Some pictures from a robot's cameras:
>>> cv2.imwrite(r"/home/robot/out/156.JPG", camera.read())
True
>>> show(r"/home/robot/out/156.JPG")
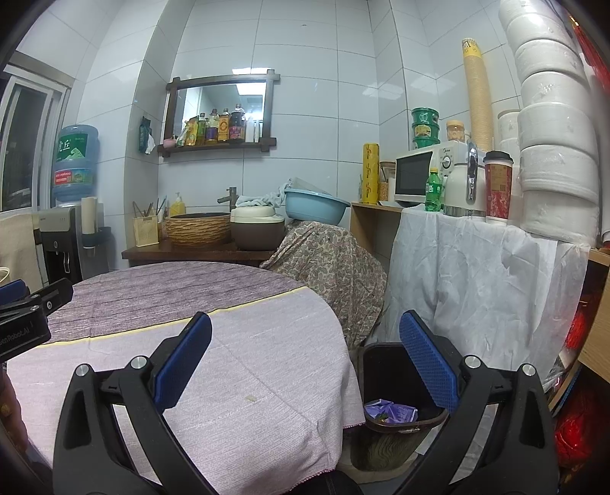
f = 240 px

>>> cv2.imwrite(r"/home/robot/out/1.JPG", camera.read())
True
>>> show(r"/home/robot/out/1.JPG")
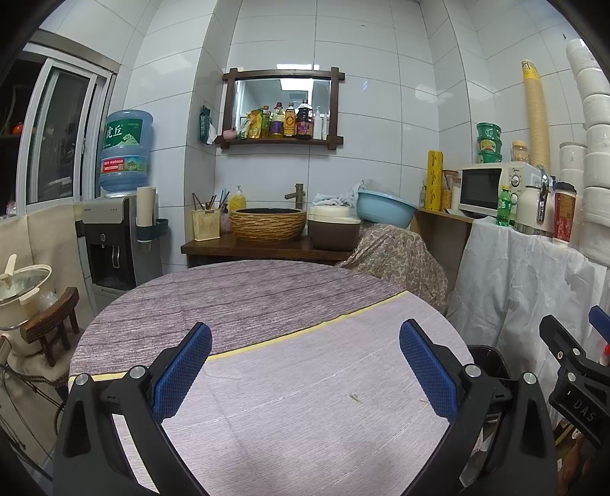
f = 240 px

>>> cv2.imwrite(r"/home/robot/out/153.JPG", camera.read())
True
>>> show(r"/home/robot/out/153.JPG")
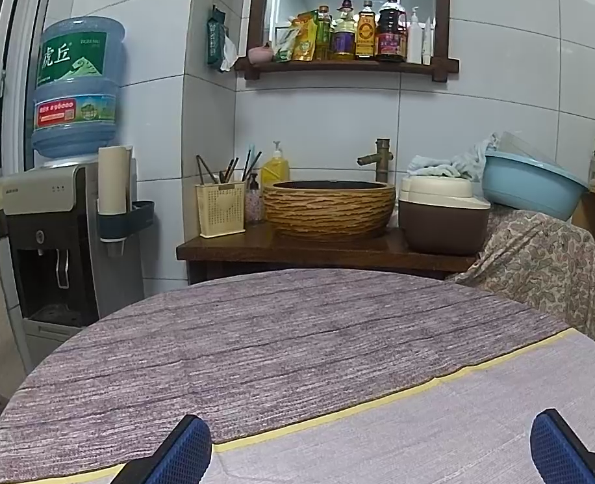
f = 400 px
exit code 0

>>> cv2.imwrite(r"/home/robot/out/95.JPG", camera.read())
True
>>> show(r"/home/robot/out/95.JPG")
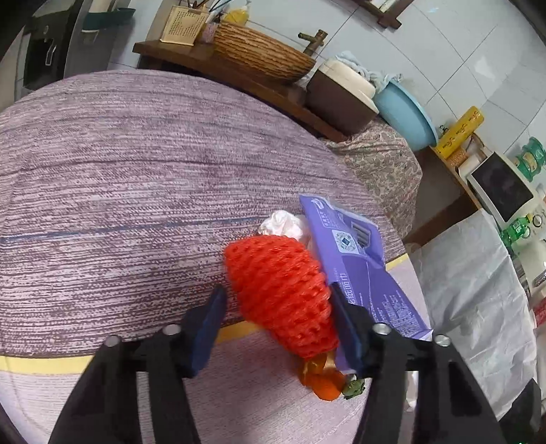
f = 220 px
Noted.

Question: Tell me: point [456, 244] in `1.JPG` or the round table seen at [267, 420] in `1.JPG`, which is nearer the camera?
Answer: The round table seen at [267, 420] in `1.JPG`.

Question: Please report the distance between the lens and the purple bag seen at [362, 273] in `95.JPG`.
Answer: Around 5.7in.

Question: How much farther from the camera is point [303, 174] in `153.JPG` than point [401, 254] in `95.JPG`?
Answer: 43.0in.

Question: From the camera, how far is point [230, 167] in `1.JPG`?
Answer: Around 52.7in.

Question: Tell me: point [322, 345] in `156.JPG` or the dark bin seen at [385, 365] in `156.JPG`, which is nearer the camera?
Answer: Point [322, 345] in `156.JPG`.

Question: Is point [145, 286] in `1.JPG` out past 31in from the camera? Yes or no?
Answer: No.

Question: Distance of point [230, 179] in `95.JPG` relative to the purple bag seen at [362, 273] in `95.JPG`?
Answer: Around 6.2in.

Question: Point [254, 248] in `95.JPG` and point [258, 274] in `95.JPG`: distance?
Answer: Around 0.6in.

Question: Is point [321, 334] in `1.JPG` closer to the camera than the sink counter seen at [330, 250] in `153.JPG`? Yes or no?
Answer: Yes.

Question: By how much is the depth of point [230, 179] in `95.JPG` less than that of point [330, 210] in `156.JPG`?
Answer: 34.4in.

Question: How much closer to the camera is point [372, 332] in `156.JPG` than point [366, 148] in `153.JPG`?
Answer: 8.4in.

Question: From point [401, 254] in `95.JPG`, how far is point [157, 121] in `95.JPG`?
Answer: Around 17.0in.

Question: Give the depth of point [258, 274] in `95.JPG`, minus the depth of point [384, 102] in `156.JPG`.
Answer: -46.5in.

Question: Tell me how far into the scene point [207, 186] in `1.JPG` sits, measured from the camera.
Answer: Around 49.3in.

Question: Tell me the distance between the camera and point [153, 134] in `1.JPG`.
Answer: Around 35.0in.

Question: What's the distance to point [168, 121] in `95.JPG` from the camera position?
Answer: Around 9.1in.

